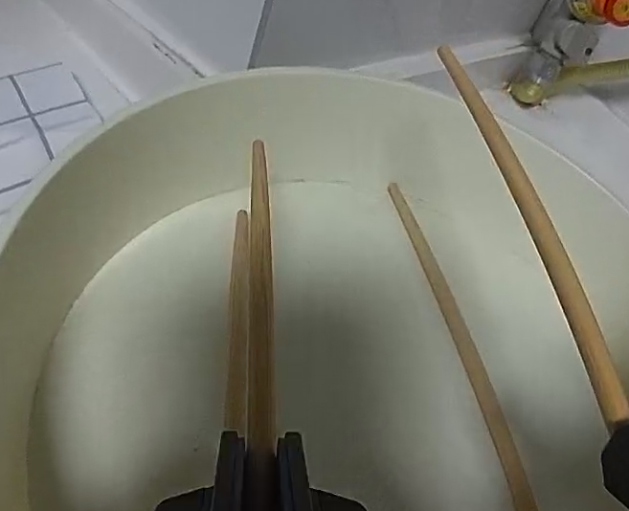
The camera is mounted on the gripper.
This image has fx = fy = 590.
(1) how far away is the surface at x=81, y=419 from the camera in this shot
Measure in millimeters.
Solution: 174 millimeters
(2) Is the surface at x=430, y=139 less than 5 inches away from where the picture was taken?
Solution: Nope
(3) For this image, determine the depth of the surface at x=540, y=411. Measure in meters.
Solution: 0.236 meters
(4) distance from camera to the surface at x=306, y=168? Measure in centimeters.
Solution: 26.7 centimeters
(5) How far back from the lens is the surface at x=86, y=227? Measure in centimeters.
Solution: 19.0 centimeters
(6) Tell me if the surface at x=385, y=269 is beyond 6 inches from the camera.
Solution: Yep
